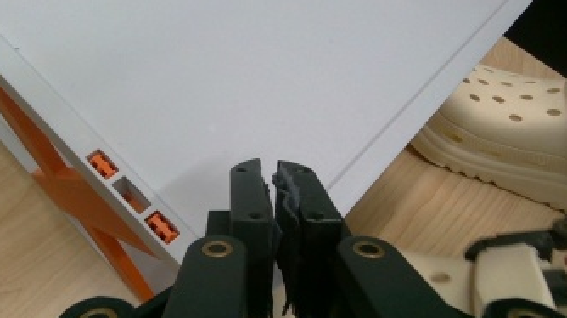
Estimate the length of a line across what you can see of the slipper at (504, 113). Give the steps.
True span ≈ 10.4 cm
Endpoints: (500, 185), (507, 71)
Apparent span = √((507 − 500)² + (185 − 71)²) = 114 px
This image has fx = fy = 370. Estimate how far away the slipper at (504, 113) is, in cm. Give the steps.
Distance = focal length × true span / apparent span = 370 × 10.4 / 114 = 33.8 cm
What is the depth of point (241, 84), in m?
0.135
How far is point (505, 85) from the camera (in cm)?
32.2
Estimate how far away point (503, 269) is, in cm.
18.5
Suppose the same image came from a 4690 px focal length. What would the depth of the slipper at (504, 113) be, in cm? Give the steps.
Distance = focal length × true span / apparent span = 4690 × 10.4 / 114 = 427.9 cm
